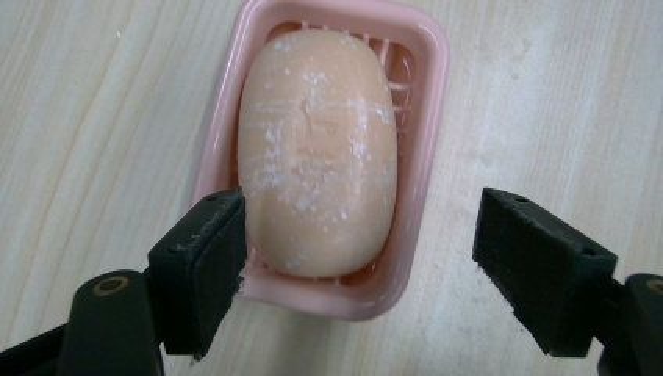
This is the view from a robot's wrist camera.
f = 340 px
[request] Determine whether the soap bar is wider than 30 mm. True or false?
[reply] true
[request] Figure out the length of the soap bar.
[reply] 89 mm.
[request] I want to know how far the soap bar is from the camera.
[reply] About 116 mm.
